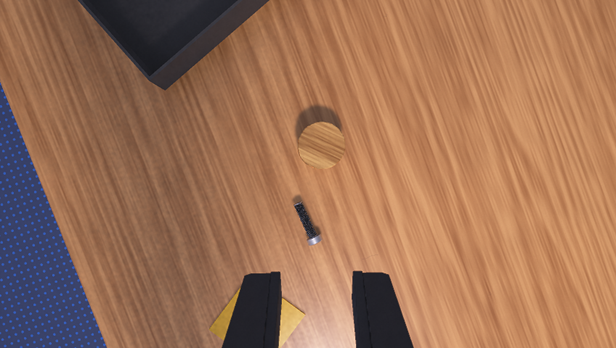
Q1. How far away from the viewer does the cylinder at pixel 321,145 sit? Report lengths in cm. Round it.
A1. ~38 centimetres.

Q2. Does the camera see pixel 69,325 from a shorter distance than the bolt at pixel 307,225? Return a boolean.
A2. False

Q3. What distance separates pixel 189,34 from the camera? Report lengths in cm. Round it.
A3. ~40 centimetres.

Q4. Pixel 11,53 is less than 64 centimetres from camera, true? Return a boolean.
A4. True

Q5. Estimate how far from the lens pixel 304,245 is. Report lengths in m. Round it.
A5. ~0.41 metres.

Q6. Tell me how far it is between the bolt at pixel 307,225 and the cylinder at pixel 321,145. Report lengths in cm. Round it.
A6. ~7 centimetres.

